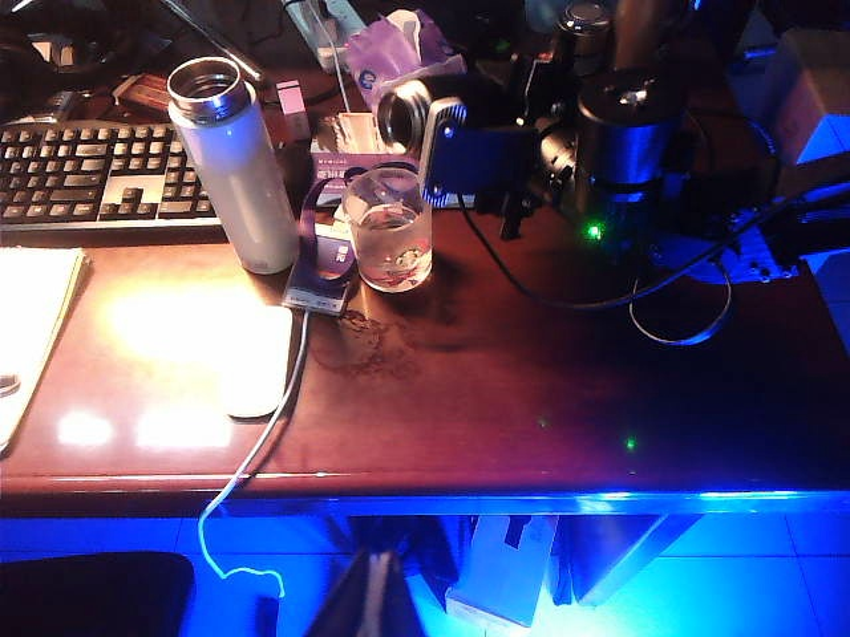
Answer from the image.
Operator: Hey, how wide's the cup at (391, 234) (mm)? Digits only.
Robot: 71
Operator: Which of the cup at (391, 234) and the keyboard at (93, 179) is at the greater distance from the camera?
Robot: keyboard
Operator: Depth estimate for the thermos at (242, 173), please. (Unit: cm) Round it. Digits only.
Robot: 49
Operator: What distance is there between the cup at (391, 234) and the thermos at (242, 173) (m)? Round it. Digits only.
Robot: 0.13
